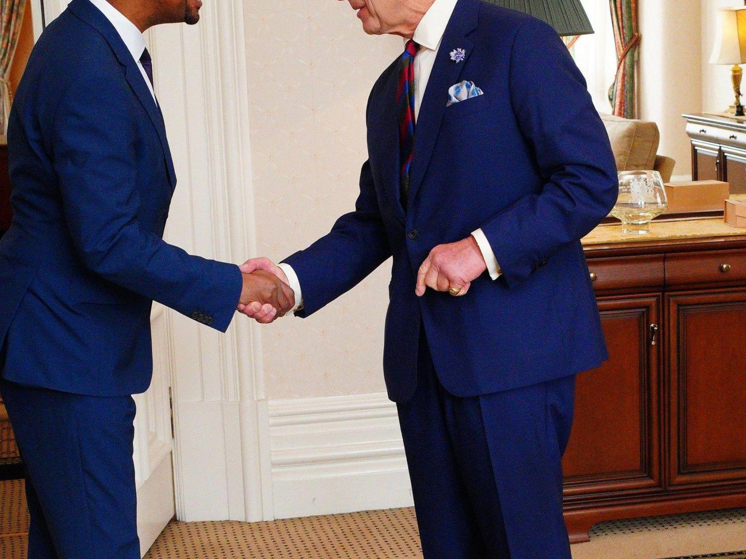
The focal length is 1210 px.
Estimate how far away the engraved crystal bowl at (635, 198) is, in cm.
374.2
